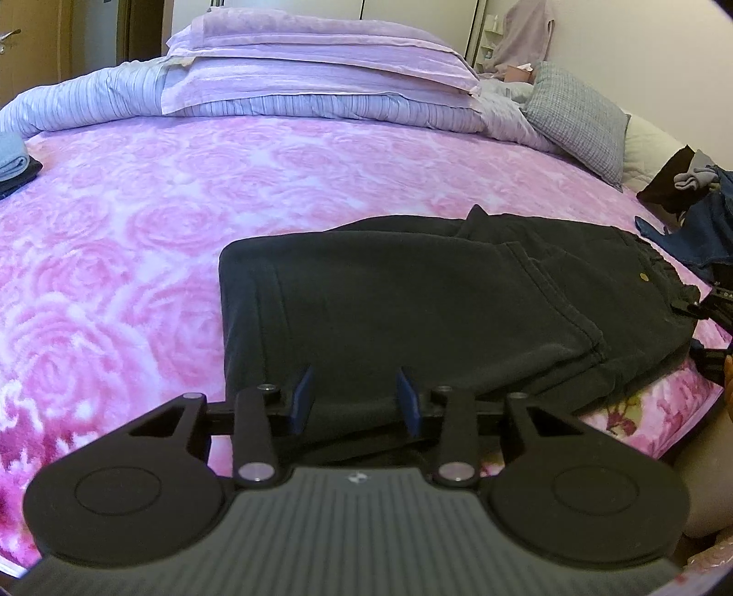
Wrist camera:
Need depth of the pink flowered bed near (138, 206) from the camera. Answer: 34.0cm.
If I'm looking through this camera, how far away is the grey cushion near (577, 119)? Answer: 82.8cm or so.
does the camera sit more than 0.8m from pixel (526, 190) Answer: no
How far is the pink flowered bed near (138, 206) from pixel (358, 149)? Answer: Around 39.7cm.
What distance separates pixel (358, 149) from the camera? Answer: Estimated at 59.2cm.
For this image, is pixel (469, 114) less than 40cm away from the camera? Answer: no
